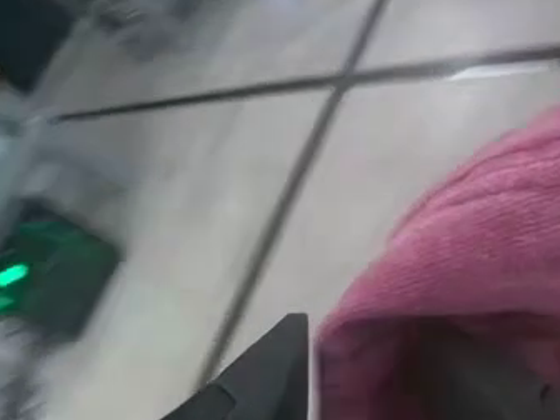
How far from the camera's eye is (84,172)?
2.973 meters

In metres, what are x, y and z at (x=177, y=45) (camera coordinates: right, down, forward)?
(-0.611, -0.984, 3.375)

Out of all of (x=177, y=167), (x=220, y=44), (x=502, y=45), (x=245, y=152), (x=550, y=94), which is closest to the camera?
(x=550, y=94)

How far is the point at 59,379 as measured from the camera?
237.8cm

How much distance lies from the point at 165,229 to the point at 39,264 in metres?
0.548

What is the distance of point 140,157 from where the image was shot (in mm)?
2934

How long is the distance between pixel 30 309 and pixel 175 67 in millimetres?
1582

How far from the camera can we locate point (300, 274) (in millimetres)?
1712

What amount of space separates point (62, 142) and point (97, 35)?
1.912m

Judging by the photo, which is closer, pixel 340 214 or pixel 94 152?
pixel 340 214

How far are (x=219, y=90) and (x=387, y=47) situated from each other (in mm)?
991

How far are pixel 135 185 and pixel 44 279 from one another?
0.675 metres

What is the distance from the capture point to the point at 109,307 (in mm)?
2399

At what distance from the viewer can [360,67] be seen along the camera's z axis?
6.735ft

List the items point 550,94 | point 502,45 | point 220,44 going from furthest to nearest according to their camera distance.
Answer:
point 220,44
point 502,45
point 550,94

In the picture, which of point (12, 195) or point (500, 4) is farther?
point (12, 195)

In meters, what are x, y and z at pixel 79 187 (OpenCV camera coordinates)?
(-1.071, -0.115, 2.984)

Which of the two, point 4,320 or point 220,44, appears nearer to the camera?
point 4,320

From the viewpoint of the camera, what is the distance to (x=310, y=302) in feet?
5.335

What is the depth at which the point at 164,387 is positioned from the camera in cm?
188.1

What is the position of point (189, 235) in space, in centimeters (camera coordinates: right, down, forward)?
(-36.9, 11.0, 225.2)

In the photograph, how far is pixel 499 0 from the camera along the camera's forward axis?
1.739m

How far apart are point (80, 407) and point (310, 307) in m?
1.157
